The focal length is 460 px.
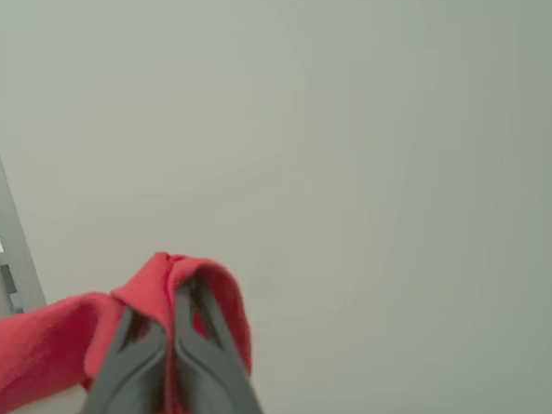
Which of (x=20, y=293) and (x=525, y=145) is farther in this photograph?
(x=525, y=145)

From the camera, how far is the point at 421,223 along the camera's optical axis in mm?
509

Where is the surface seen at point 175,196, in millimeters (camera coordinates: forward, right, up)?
(470, -102, 11)

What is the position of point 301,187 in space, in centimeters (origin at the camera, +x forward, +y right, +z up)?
(48.7, 2.3, 1.9)

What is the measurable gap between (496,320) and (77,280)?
437 mm

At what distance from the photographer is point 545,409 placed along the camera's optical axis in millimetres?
548

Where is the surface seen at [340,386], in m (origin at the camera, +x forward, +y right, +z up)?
(0.511, 0.068, -0.193)

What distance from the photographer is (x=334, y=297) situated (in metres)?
0.501

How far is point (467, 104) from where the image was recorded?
508 millimetres

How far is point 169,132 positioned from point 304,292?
8.50 inches

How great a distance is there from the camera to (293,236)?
48.9 centimetres

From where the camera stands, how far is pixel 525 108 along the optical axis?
0.517 metres

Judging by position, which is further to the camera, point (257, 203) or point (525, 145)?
point (525, 145)

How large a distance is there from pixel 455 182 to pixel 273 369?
0.860ft

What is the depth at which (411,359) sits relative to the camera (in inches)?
20.44

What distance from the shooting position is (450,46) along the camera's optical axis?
19.73 inches

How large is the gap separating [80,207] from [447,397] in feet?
1.438

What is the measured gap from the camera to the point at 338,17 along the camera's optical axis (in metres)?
0.484

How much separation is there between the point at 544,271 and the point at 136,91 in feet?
1.471

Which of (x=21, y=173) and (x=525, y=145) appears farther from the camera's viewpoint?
(x=525, y=145)

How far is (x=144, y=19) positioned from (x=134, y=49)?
1.23 inches
